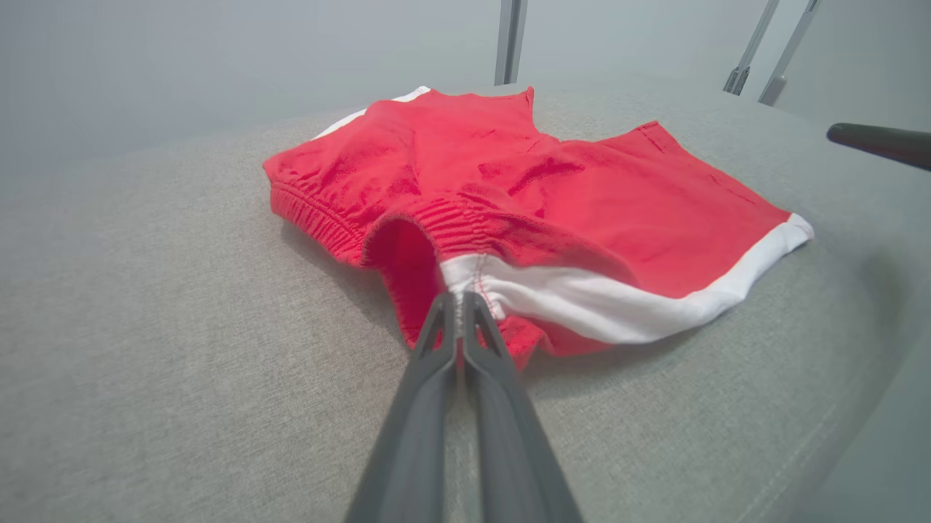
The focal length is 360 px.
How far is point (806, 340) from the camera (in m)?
0.195
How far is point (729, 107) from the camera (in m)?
0.473
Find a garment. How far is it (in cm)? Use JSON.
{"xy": [573, 244], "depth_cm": 12.9}
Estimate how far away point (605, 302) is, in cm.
14.1
